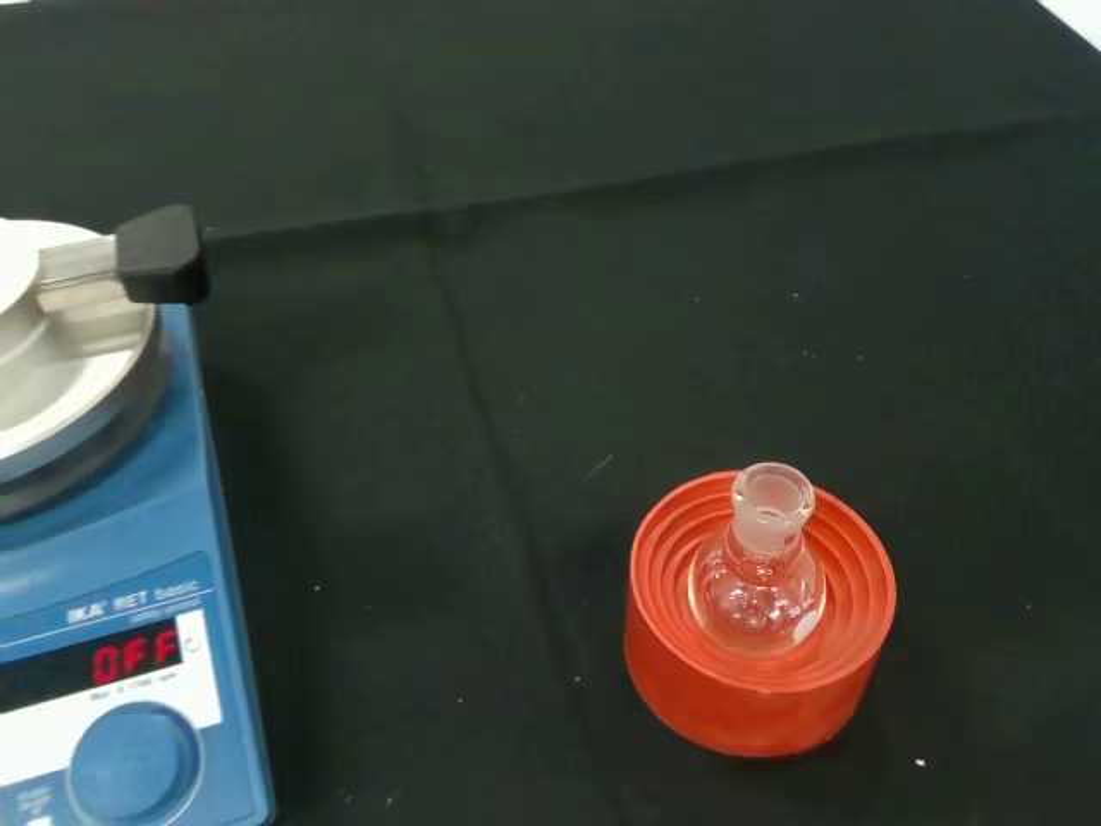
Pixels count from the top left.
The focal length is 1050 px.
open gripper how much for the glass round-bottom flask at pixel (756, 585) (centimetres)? 4.4cm
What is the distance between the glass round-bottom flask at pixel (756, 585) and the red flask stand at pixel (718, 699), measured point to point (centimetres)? 4.0cm
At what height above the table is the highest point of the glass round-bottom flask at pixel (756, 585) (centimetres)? 9.6cm
